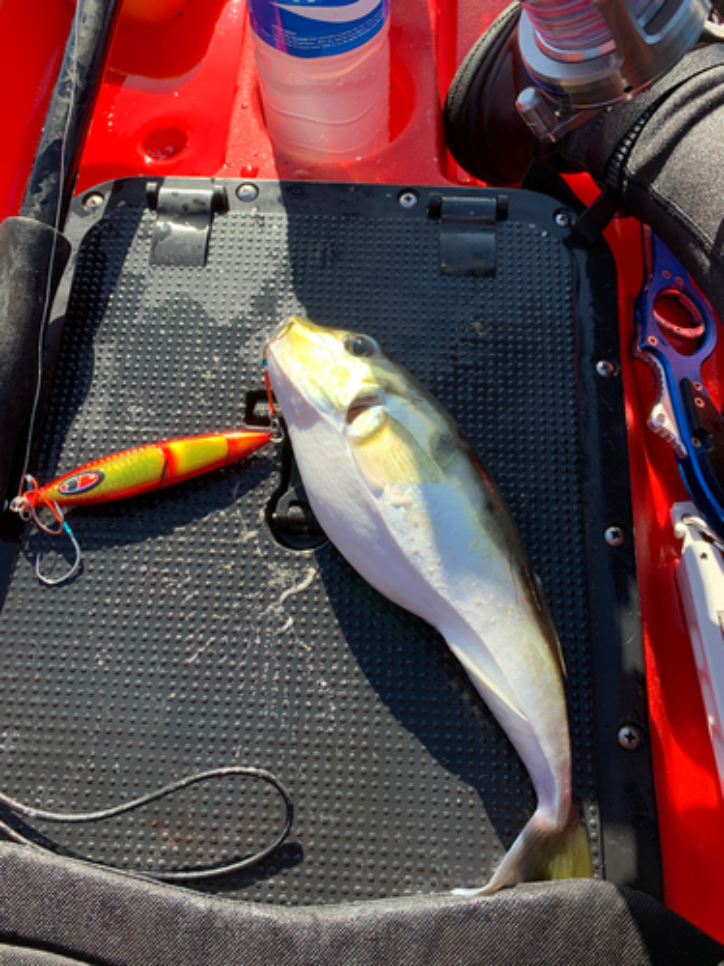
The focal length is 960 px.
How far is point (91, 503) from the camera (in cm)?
46.9
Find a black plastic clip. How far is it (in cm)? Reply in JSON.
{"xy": [294, 509], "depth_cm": 47.7}
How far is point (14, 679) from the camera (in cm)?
45.1
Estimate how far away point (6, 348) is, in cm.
48.2
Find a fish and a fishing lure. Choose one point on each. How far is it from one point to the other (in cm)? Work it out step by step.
Fish: at (435, 557), depth ~ 42.5 cm
Fishing lure: at (132, 478), depth ~ 46.5 cm
Gap across the image ~ 14.9 cm
Depth gap = 46.5 - 42.5 = 4.0 cm
Straight-line distance = sqrt(gap across the image**2 + depth gap**2) = sqrt(14.9**2 + 4.0**2) = 15.4 cm
